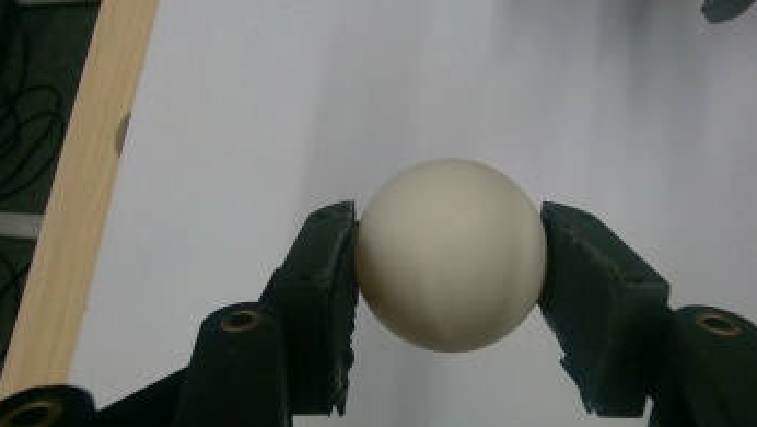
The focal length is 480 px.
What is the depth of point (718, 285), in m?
0.253
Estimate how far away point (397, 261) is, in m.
0.080
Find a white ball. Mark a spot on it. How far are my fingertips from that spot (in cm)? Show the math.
Where the fingertips would meet: pixel (447, 242), depth ~ 11.4 cm
White ball: pixel (449, 237), depth ~ 7.8 cm
Ahead = object depth - fingertip depth = 7.8 - 11.4 = -3.6 cm
Right of the fingertips ~ -0.3 cm
Down from the fingertips ~ -0.3 cm
Distance = sqrt(ahead**2 + right**2 + down**2) = sqrt((-3.6)**2 + (-0.3)**2 + (-0.3)**2) = 3.6 cm
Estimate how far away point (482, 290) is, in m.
0.077
